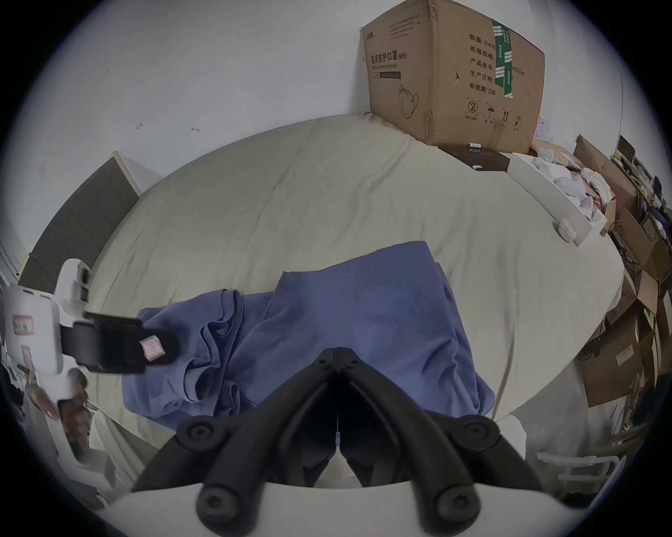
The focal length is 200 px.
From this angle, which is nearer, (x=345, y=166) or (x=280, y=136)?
(x=345, y=166)

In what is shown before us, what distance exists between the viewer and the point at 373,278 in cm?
18.3

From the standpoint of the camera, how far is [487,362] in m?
0.15

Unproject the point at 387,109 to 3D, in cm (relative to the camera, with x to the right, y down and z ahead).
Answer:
(21.6, -66.6, 64.1)

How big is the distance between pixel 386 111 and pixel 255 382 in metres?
0.96

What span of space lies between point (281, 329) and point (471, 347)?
7.49 inches

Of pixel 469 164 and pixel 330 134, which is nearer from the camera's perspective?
pixel 469 164

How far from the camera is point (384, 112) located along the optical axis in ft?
2.21

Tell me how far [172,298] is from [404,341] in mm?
329

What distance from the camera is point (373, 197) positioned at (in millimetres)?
318

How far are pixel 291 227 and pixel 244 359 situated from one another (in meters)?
0.20

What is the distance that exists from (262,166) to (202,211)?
0.20 m

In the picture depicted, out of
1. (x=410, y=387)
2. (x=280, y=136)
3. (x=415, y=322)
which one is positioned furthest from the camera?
(x=280, y=136)

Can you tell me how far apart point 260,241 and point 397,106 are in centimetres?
71.5

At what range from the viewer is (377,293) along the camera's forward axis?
17.3 cm

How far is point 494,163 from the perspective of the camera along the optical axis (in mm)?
387

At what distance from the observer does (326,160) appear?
436 millimetres

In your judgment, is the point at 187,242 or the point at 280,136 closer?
the point at 187,242

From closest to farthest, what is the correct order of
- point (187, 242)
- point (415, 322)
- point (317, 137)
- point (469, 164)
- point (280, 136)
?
1. point (415, 322)
2. point (187, 242)
3. point (469, 164)
4. point (317, 137)
5. point (280, 136)

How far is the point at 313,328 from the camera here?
17.2 cm

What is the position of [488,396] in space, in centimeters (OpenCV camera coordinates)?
(12.4, 10.4, 10.7)

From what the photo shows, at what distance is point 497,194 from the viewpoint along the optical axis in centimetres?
30.0

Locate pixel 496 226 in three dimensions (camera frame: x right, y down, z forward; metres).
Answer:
(0.262, -0.070, 0.250)
